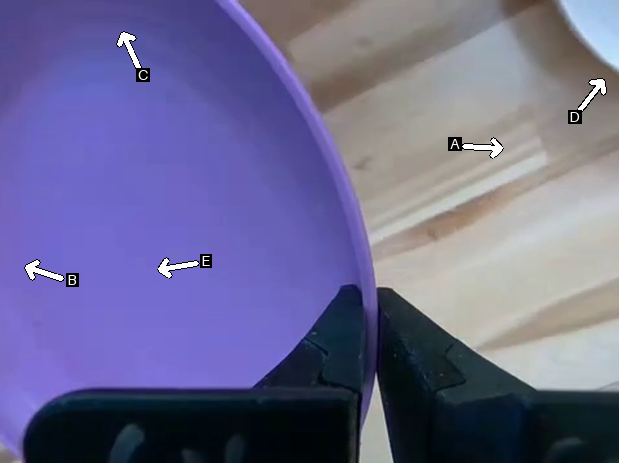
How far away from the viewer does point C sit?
127 millimetres
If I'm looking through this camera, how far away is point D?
232 millimetres
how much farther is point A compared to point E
98 millimetres
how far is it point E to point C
76 millimetres
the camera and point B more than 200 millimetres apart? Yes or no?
No
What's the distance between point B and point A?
249 millimetres
